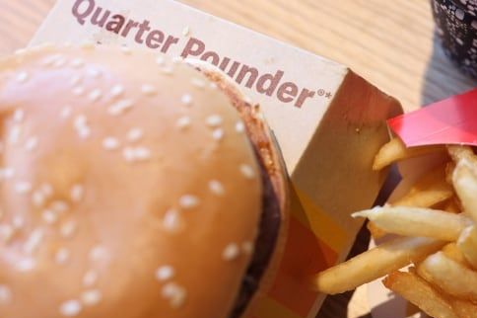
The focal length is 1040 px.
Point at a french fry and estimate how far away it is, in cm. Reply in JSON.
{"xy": [374, 264], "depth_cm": 40.3}
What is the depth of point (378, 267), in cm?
40.3
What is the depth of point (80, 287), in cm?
35.0
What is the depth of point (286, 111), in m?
0.43
